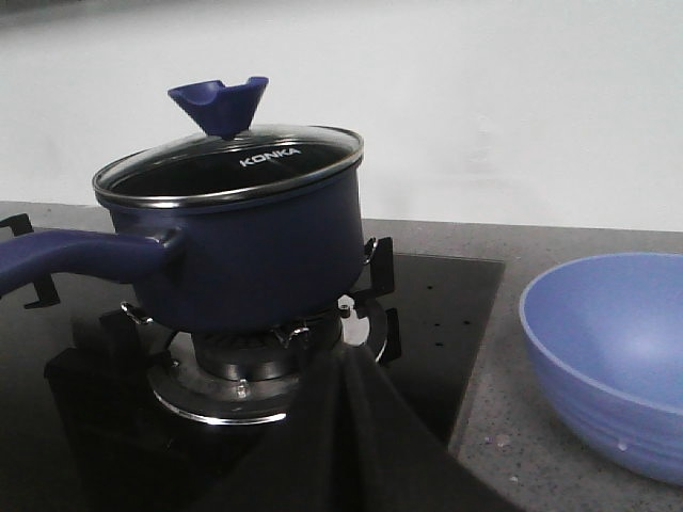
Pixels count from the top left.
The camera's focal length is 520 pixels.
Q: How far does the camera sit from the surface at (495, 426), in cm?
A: About 31 centimetres.
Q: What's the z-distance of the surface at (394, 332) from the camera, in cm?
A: About 39 centimetres.
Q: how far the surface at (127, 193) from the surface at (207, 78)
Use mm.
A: About 403 millimetres.
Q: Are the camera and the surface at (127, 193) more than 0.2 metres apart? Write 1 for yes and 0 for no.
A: 1
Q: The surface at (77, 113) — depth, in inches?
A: About 29 inches.
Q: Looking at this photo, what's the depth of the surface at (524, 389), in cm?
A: About 33 centimetres.
